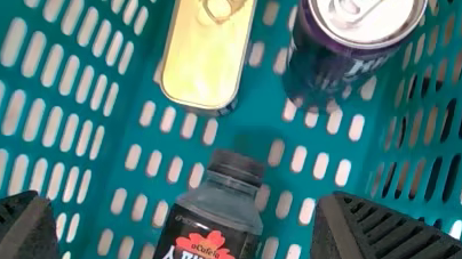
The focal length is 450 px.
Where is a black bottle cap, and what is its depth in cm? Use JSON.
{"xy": [228, 162], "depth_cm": 30.1}
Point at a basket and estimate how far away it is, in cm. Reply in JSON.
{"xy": [8, 82], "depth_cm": 23.2}
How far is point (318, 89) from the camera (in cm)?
28.1
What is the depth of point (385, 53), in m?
0.211
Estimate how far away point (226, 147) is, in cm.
35.8
